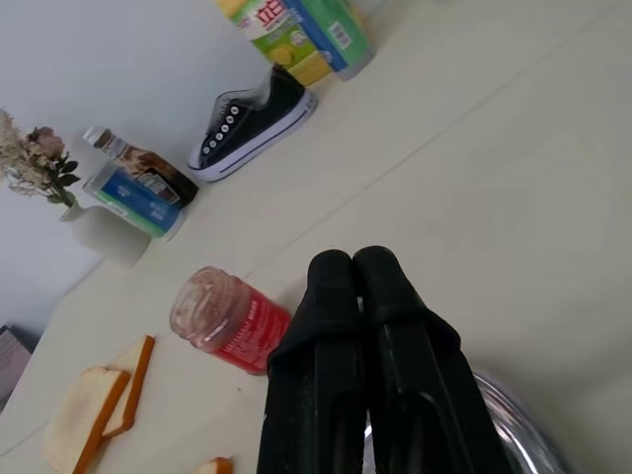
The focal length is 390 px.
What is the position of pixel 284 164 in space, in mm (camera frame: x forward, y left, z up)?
(510, 35, 94)

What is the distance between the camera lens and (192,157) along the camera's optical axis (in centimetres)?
67.3

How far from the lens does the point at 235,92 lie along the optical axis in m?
0.58

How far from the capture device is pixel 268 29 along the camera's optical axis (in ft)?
1.79

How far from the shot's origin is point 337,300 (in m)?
0.07

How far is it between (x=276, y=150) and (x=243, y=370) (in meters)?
0.33

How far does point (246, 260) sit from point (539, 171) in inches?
11.59

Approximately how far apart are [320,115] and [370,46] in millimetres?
109

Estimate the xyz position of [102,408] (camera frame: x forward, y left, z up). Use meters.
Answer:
(0.413, 0.224, -0.185)

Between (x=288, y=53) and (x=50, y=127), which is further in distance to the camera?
(x=50, y=127)

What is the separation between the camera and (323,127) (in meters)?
0.49

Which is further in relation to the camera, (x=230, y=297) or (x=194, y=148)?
(x=194, y=148)

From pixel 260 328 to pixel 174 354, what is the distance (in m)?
0.19

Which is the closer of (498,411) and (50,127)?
(498,411)

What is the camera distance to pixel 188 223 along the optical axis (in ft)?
2.08

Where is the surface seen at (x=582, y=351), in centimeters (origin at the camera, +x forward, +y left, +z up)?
(16.7, -11.8, -5.0)

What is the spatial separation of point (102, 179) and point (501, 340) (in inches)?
22.92

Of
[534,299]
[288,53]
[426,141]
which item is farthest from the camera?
[288,53]

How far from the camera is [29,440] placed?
573 mm

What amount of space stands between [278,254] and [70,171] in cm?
48.1

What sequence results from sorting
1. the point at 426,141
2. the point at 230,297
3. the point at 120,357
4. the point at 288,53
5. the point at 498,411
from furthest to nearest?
the point at 288,53 > the point at 120,357 > the point at 426,141 > the point at 230,297 > the point at 498,411

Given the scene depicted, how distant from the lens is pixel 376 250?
0.309 ft

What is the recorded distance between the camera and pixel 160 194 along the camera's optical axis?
67.1cm
